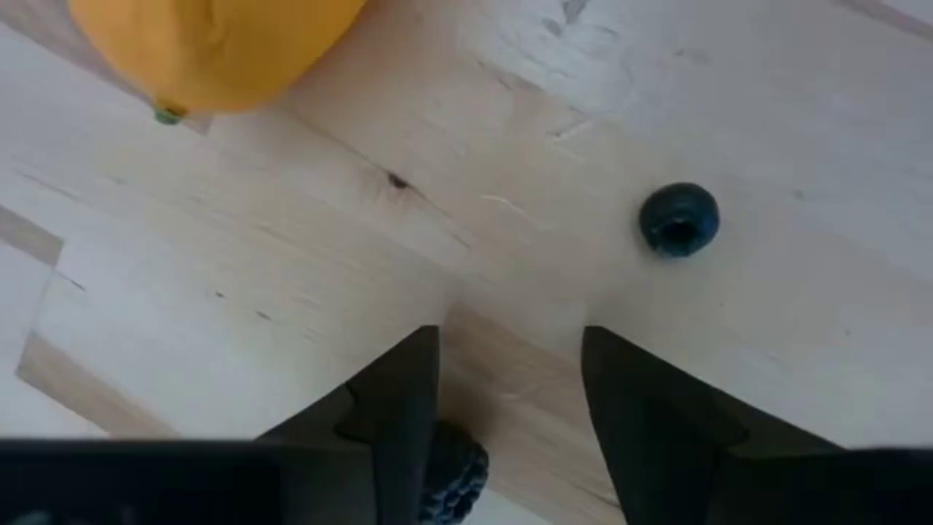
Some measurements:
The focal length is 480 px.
A grasp on the small dark blue ball requires a jaw opening of about 1.6 centimetres.
The distance between the lens and the small dark blue ball is 9.7 centimetres.
